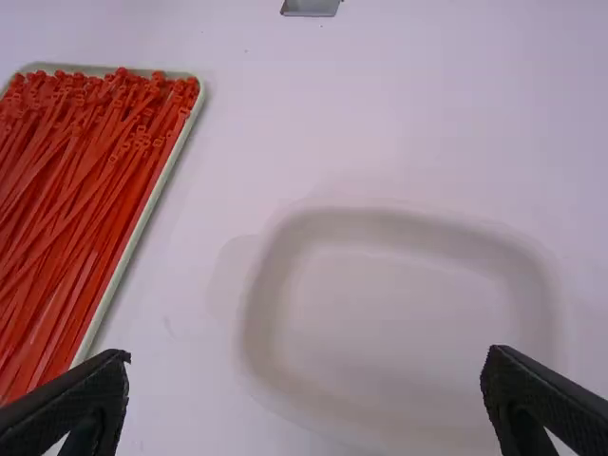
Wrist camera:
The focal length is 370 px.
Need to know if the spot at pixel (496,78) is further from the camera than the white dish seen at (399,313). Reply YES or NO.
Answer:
YES.
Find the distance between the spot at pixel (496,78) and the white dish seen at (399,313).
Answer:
23 centimeters.
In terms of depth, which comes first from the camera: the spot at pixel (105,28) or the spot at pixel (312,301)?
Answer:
The spot at pixel (312,301).
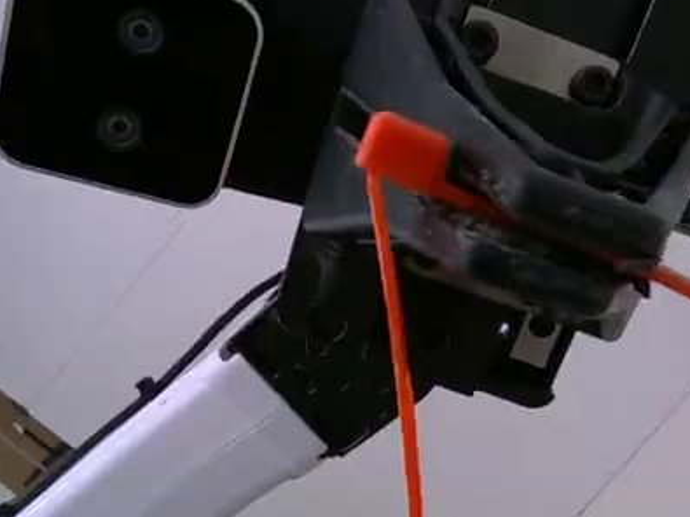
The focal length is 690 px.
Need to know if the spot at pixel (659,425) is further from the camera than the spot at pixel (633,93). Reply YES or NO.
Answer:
YES.
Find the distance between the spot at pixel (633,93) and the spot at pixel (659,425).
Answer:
82 centimeters.
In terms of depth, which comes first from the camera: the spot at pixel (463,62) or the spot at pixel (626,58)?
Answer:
The spot at pixel (463,62).
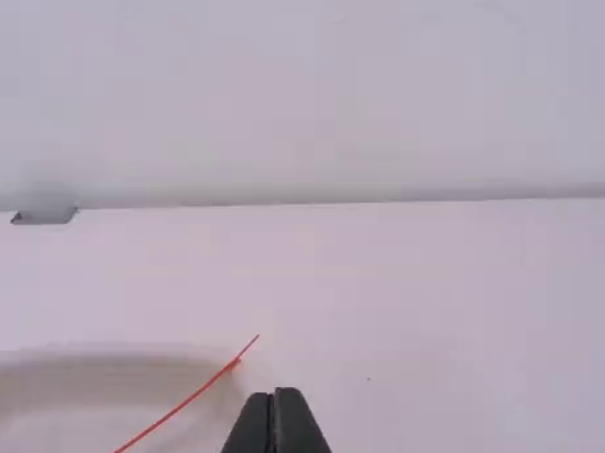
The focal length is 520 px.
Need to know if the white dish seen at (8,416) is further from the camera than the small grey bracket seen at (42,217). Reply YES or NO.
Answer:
NO.
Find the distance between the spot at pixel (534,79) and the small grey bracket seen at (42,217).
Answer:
55 centimeters.
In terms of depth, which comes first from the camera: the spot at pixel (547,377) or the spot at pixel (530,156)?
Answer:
The spot at pixel (547,377).
